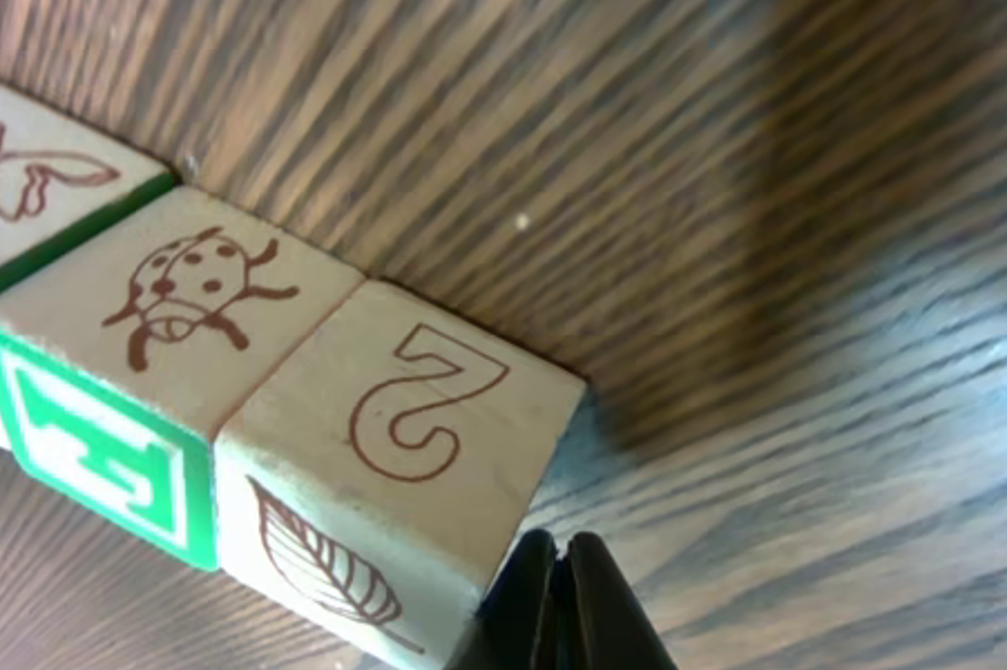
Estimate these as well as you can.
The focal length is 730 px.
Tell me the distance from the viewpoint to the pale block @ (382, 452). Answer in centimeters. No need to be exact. 8 centimeters
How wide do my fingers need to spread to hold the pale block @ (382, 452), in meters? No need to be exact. 0.03 meters
